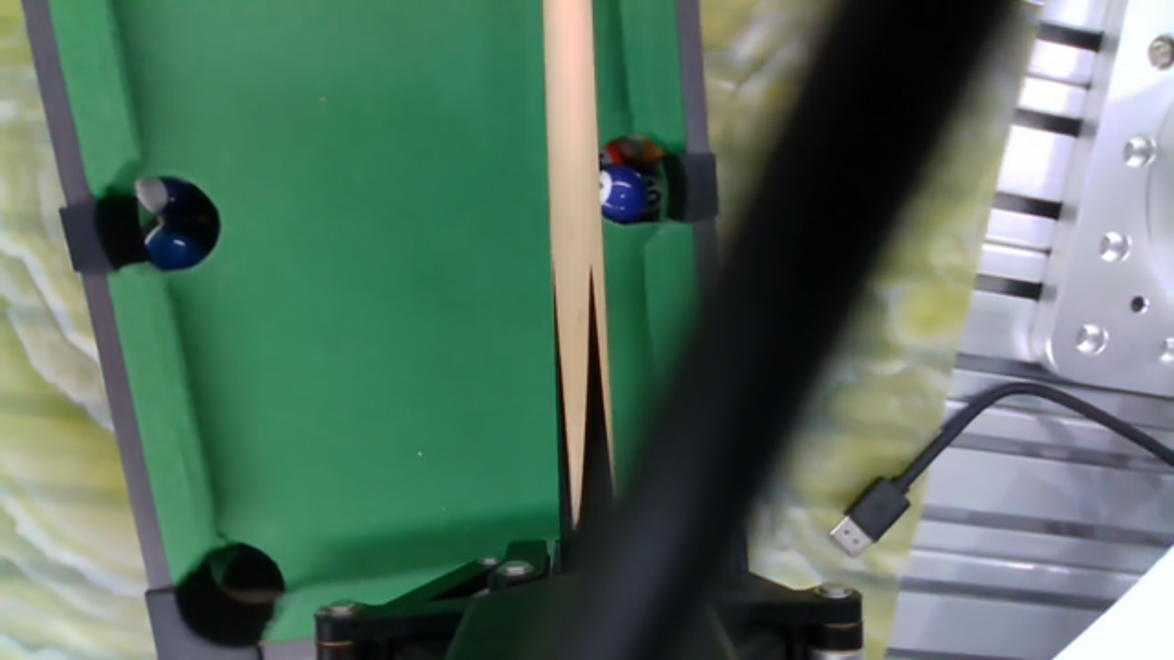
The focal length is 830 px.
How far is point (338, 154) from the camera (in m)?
0.314
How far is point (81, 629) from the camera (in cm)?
39.3
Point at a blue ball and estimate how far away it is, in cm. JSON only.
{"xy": [620, 184], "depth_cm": 33.0}
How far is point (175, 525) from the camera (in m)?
0.317
